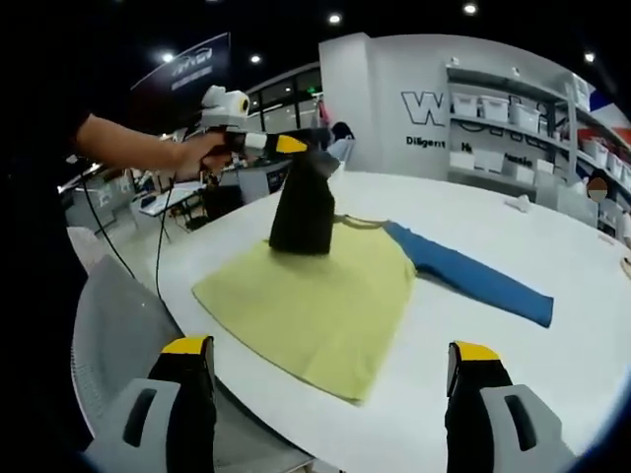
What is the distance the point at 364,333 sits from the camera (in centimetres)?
25.3

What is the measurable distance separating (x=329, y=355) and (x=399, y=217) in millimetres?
452

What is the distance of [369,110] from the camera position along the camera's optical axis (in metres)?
2.160

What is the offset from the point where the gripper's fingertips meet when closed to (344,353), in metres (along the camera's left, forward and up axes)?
(-0.010, 0.102, -0.074)

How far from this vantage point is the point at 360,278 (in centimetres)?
35.2

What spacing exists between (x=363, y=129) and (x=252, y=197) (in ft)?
5.386

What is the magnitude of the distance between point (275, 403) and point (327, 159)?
1.141ft

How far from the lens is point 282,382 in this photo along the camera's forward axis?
200 millimetres

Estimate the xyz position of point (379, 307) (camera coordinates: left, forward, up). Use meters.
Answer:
(-0.076, 0.290, -0.090)

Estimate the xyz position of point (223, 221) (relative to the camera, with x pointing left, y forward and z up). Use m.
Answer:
(0.373, 0.681, 0.091)

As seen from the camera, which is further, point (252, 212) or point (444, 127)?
point (444, 127)

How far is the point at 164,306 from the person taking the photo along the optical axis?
31.3cm

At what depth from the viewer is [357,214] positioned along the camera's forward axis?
0.608 m

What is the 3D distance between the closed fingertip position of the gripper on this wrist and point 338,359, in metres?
0.124

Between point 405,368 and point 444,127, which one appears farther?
point 444,127

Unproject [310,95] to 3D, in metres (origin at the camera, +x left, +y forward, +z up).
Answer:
(0.306, 3.037, 2.740)

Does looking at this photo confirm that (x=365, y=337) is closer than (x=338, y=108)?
Yes

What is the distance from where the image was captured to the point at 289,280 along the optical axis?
0.365 metres

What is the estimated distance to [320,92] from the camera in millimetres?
2915

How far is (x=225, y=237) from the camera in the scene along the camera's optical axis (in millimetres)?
552

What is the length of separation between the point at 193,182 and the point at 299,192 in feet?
2.196

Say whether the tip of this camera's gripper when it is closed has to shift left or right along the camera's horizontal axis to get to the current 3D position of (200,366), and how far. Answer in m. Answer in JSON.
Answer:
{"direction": "left", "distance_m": 0.065}

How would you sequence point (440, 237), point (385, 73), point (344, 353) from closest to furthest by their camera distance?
point (344, 353), point (440, 237), point (385, 73)

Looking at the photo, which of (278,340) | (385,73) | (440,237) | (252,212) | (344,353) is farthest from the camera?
(385,73)

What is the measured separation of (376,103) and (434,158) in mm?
1027

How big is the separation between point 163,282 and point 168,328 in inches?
6.75

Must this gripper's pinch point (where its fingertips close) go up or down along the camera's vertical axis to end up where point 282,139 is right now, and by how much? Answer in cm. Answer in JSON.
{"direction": "up", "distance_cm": 21.8}
